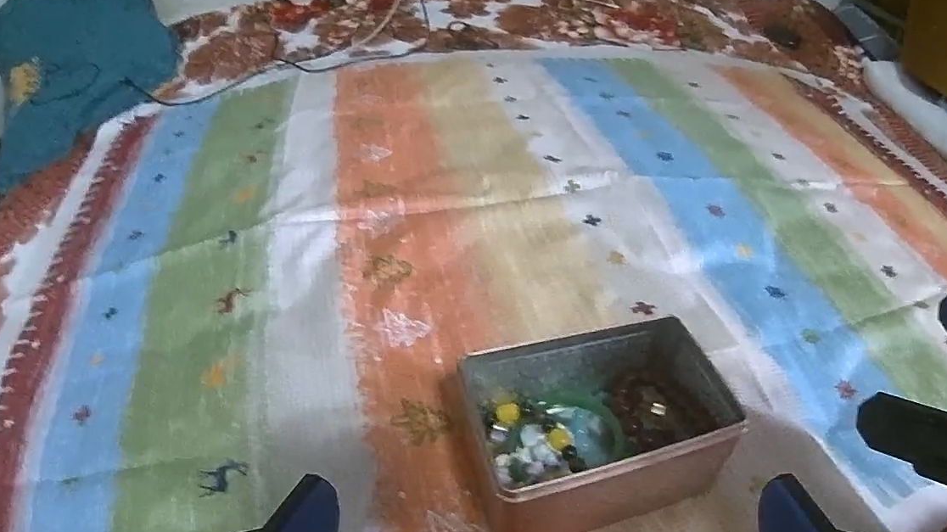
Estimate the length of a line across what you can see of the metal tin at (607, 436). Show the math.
Actual span ≈ 11.0 cm
Endpoints: (584, 334), (627, 518)
Span in the image = √((627 - 584)² + (518 - 334)²) = 189 px
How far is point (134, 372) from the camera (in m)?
0.309
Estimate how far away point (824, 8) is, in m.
1.027
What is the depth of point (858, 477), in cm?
30.4
